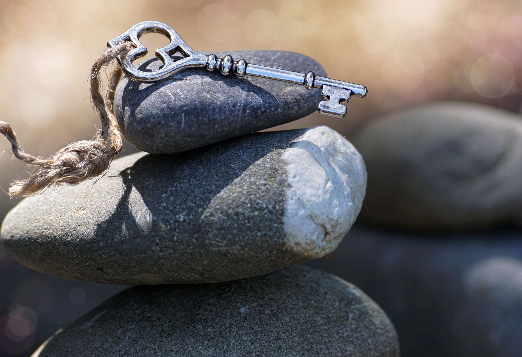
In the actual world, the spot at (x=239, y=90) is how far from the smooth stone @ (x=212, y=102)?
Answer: 0.011 metres.
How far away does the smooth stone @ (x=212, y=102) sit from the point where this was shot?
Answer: 0.157 metres.
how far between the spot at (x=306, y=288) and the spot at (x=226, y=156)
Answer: 0.050 metres.
